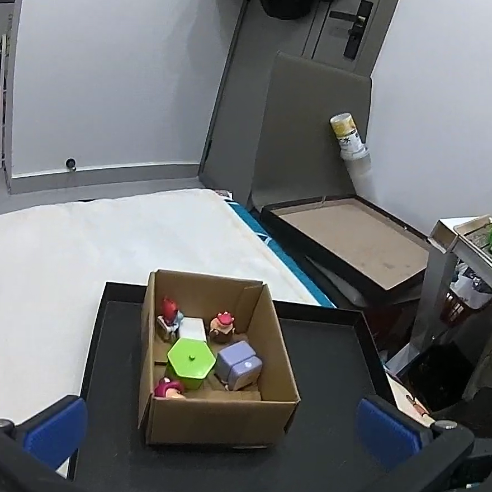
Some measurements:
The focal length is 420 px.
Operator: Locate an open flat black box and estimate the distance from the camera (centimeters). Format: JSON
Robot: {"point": [351, 240], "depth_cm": 97.9}
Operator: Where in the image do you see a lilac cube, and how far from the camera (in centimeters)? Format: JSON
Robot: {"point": [239, 366], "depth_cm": 51.0}
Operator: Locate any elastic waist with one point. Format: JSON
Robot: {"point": null}
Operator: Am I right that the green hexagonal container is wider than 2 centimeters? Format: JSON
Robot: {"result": true}
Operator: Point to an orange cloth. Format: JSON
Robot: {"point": null}
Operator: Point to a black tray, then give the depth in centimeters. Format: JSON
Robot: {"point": [332, 368], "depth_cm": 61.2}
